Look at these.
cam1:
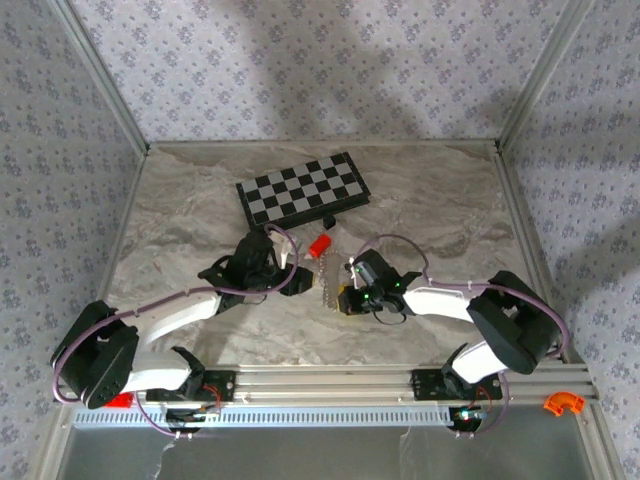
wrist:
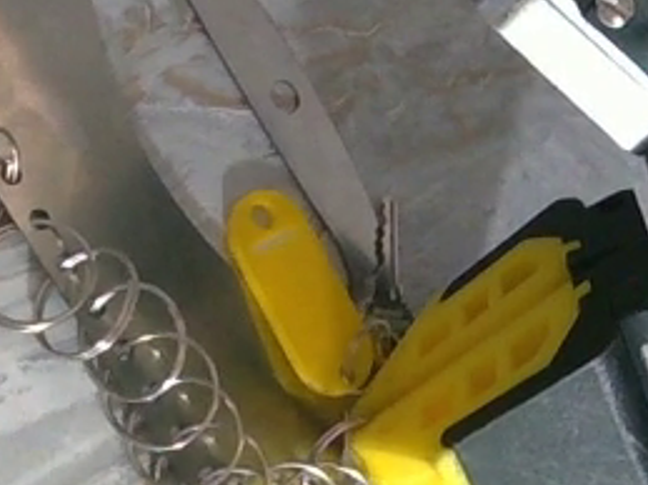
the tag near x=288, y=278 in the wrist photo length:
4.9 cm.
